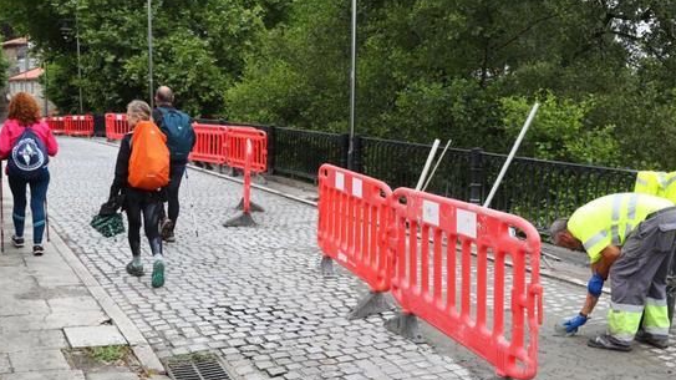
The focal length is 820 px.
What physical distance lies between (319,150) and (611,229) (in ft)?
35.5

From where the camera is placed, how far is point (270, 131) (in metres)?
18.2

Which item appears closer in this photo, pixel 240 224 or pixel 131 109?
pixel 131 109

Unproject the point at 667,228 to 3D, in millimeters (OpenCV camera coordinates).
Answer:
(2386, 278, 5802)

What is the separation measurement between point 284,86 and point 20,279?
1304 centimetres

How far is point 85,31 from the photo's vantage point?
3587 cm

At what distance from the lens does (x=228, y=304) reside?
23.9 ft

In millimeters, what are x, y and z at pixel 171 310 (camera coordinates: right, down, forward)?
(-1416, 1031, 7107)

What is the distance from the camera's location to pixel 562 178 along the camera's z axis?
371 inches

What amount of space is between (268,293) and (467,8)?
852 centimetres

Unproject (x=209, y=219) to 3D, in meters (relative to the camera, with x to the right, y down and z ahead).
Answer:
(-1.82, 0.43, 11.91)

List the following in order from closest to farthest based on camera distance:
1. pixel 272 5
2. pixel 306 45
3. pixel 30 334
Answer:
1. pixel 30 334
2. pixel 306 45
3. pixel 272 5

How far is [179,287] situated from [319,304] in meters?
1.47

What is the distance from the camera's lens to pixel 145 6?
36.1m

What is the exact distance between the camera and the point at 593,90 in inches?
577

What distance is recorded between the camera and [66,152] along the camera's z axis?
24.3 metres

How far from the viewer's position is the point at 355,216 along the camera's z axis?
7363mm

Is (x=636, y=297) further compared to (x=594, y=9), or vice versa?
(x=594, y=9)

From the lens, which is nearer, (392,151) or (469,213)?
(469,213)

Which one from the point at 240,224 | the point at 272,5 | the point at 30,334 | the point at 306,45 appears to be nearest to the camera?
the point at 30,334

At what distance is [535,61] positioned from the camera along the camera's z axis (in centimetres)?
1471

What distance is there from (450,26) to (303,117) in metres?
6.35

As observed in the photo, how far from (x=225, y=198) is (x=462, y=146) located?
14.6ft
